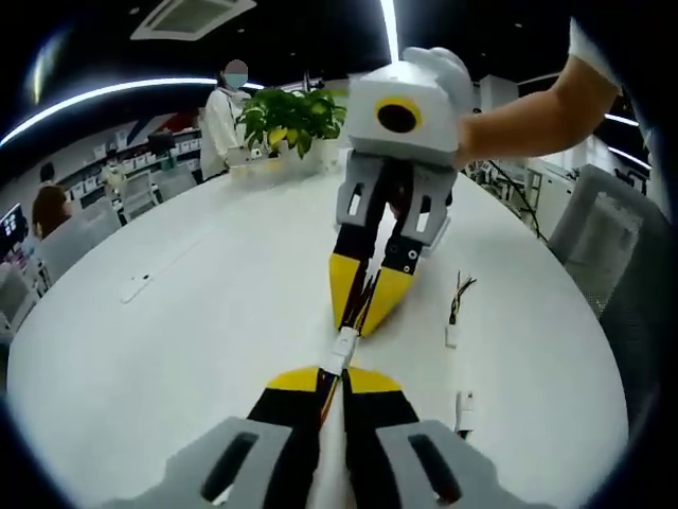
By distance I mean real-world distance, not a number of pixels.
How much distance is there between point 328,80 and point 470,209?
18.527ft

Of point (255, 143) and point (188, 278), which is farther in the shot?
point (255, 143)

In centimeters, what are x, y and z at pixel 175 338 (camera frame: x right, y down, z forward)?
(-14.3, 6.7, 15.2)

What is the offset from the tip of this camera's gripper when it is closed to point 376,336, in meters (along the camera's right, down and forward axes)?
(0.031, 0.002, 0.028)

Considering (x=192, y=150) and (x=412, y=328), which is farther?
(x=192, y=150)

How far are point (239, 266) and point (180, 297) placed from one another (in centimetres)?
8.0

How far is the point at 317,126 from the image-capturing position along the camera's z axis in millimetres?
571

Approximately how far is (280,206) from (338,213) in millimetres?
302

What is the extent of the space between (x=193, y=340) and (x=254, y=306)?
65 mm

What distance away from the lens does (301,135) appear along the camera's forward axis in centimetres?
54.9

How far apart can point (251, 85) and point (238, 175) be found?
217.02 inches

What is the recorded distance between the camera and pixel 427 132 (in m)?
0.106

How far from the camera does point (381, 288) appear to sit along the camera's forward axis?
5.28 inches

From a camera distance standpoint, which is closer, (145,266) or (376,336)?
(376,336)

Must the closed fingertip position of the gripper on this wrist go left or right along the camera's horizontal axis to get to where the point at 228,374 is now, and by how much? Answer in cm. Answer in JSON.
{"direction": "left", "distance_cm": 7.2}

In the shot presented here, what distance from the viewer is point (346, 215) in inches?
5.86

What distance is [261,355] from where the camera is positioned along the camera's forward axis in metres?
0.143

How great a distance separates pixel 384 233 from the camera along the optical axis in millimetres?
289

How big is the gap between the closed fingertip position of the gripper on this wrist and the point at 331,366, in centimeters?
1.1

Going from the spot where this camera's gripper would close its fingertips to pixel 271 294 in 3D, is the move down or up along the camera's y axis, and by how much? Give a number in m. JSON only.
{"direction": "up", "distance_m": 0.022}

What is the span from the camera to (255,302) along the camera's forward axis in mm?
191

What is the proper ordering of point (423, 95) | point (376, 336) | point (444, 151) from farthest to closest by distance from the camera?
point (376, 336) > point (444, 151) > point (423, 95)

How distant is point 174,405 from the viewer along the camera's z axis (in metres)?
0.100

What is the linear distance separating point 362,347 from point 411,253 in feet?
0.232

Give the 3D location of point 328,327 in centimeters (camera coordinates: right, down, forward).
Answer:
(-0.6, 4.8, 16.4)

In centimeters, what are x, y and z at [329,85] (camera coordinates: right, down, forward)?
(-15.0, -423.6, 409.4)

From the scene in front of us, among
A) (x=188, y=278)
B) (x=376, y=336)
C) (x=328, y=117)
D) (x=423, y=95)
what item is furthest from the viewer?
(x=328, y=117)
